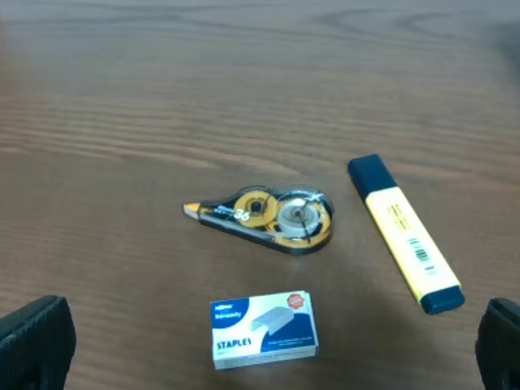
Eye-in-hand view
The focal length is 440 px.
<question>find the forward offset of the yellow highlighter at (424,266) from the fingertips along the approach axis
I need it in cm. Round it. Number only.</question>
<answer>13</answer>
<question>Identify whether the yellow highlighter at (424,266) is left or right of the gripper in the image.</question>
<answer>right</answer>
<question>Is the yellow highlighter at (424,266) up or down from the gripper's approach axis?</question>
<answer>down</answer>
